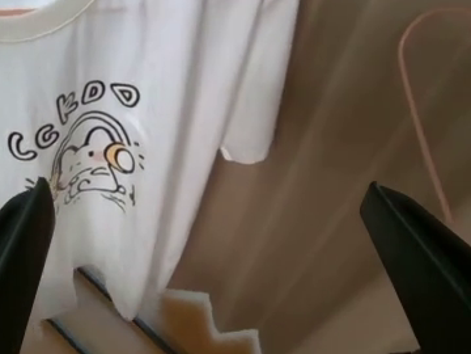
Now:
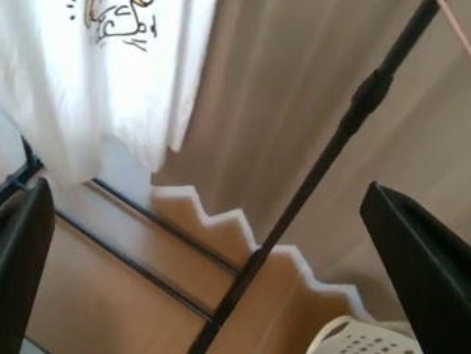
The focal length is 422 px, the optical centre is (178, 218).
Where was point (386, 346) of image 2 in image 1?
out of view
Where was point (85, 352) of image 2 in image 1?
out of view
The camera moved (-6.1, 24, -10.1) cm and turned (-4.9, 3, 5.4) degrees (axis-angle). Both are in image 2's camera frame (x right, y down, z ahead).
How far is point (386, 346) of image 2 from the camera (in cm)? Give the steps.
In image 1: out of view, so can't triangulate
Estimated depth ~ 95.0 cm
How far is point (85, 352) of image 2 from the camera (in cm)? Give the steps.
In image 1: out of view, so can't triangulate
Estimated depth ~ 109.8 cm
